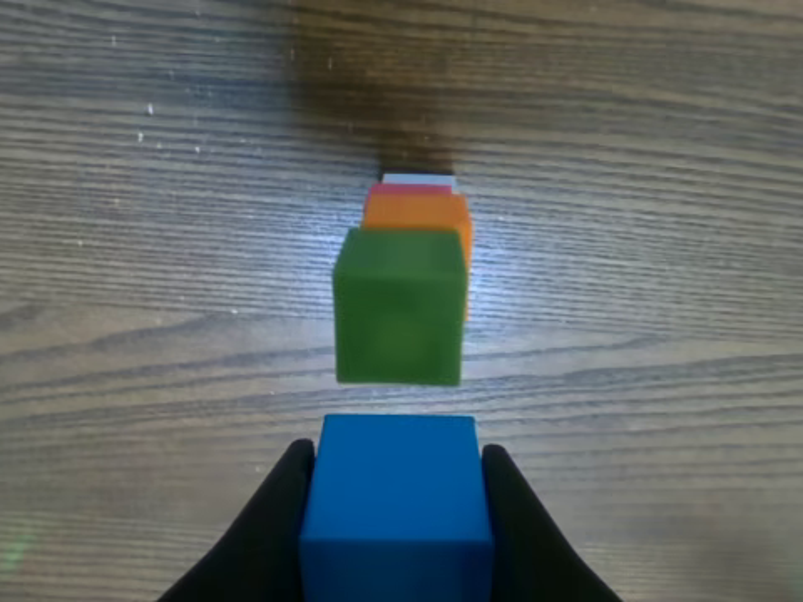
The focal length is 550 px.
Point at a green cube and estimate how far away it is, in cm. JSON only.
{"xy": [400, 278], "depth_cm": 10.6}
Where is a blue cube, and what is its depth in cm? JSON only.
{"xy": [395, 525], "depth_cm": 7.3}
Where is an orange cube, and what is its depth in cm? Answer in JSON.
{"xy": [419, 211], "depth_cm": 13.6}
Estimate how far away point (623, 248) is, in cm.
20.7
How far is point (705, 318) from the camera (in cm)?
21.9
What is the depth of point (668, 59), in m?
0.179
